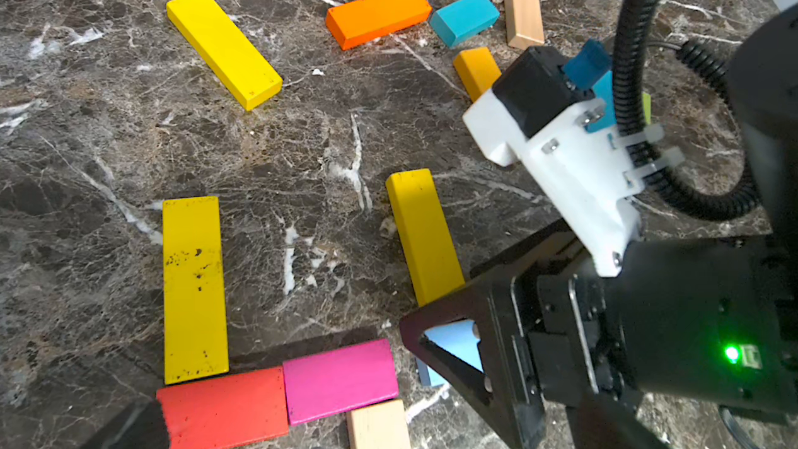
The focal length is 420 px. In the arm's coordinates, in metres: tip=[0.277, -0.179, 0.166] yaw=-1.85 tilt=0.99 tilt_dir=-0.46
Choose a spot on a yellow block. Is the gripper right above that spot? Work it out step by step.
Yellow block: pixel (217, 38)
Going straight down, the gripper lands at: (289, 415)
Error right in the picture ≈ -0.067 m
Error up in the picture ≈ 0.214 m
Picture right, in the arm's axes = (cos(yaw), sin(yaw)) = (cos(-1.85), sin(-1.85)) = (-0.276, -0.961)
Picture up, in the arm's axes = (-sin(yaw), cos(yaw)) = (0.961, -0.276)
Move = error right × picture right + error up × picture up = -0.067 × (-0.276, -0.961) + 0.214 × (0.961, -0.276) = (0.224, 0.005) m
Goal = tip + move = (0.277, -0.179) + (0.224, 0.005) = (0.501, -0.174) m
Length of the move = √(0.224² + 0.005²) = 0.224 m
Lined up (within 0.02 m)? 0.224 ≥ 0.02, so no
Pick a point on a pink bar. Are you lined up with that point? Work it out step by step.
Pink bar: pixel (343, 380)
Going straight down, the gripper lands at: (289, 415)
Error right in the picture ≈ 0.027 m
Error up in the picture ≈ 0.015 m
Picture right, in the arm's axes = (cos(yaw), sin(yaw)) = (cos(-1.85), sin(-1.85)) = (-0.276, -0.961)
Picture up, in the arm's axes = (-sin(yaw), cos(yaw)) = (0.961, -0.276)
Move = error right × picture right + error up × picture up = 0.027 × (-0.276, -0.961) + 0.015 × (0.961, -0.276) = (0.007, -0.030) m
Goal = tip + move = (0.277, -0.179) + (0.007, -0.030) = (0.284, -0.209) m
Length of the move = √(0.007² + (-0.030)²) = 0.031 m
Lined up (within 0.02 m)? 0.031 ≥ 0.02, so no
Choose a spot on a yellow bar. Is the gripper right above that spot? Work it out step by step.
Yellow bar: pixel (432, 259)
Going straight down, the gripper lands at: (289, 415)
Error right in the picture ≈ 0.082 m
Error up in the picture ≈ 0.082 m
Picture right, in the arm's axes = (cos(yaw), sin(yaw)) = (cos(-1.85), sin(-1.85)) = (-0.276, -0.961)
Picture up, in the arm's axes = (-sin(yaw), cos(yaw)) = (0.961, -0.276)
Move = error right × picture right + error up × picture up = 0.082 × (-0.276, -0.961) + 0.082 × (0.961, -0.276) = (0.056, -0.101) m
Goal = tip + move = (0.277, -0.179) + (0.056, -0.101) = (0.333, -0.280) m
Length of the move = √(0.056² + (-0.101)²) = 0.115 m
Lined up (within 0.02 m)? 0.115 ≥ 0.02, so no
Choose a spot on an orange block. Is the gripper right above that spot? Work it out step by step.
Orange block: pixel (394, 9)
Going straight down, the gripper lands at: (289, 415)
Error right in the picture ≈ 0.061 m
Error up in the picture ≈ 0.276 m
Picture right, in the arm's axes = (cos(yaw), sin(yaw)) = (cos(-1.85), sin(-1.85)) = (-0.276, -0.961)
Picture up, in the arm's axes = (-sin(yaw), cos(yaw)) = (0.961, -0.276)
Move = error right × picture right + error up × picture up = 0.061 × (-0.276, -0.961) + 0.276 × (0.961, -0.276) = (0.248, -0.135) m
Goal = tip + move = (0.277, -0.179) + (0.248, -0.135) = (0.525, -0.314) m
Length of the move = √(0.248² + (-0.135)²) = 0.282 m
Lined up (within 0.02 m)? 0.282 ≥ 0.02, so no
